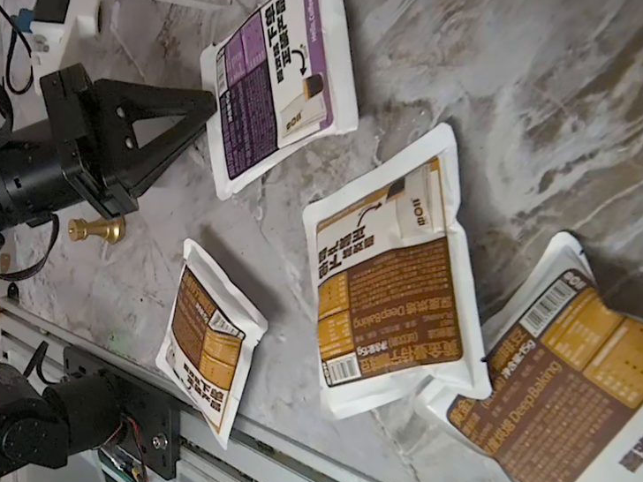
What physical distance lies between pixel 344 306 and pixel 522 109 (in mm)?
110

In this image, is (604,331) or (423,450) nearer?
(604,331)

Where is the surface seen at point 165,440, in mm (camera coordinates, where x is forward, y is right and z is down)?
(462, -129, 154)

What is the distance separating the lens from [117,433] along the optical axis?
0.503m

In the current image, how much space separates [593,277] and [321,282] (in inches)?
4.79

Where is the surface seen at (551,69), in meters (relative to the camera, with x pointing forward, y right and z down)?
(0.281, 0.087, -0.062)

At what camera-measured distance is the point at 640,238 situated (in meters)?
0.263

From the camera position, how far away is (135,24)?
0.471 meters

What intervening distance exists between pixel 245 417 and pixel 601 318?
245 millimetres

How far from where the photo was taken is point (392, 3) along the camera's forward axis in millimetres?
325

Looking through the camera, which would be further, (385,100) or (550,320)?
(385,100)

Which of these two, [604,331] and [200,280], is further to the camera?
[200,280]

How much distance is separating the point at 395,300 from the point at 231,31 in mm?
210

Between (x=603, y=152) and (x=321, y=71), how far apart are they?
5.47 inches

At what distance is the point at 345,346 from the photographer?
30.6 centimetres

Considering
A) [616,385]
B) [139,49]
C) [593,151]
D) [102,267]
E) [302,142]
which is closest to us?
[616,385]

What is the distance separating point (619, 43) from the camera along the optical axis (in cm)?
26.6

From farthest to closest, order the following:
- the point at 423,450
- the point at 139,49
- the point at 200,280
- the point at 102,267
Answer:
1. the point at 102,267
2. the point at 139,49
3. the point at 200,280
4. the point at 423,450

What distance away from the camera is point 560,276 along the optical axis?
269mm

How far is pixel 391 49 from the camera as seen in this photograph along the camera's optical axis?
1.073ft

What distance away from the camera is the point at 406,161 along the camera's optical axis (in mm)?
319

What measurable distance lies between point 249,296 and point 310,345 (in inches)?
2.33

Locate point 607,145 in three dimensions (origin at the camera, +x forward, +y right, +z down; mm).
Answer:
(269, 104, -31)
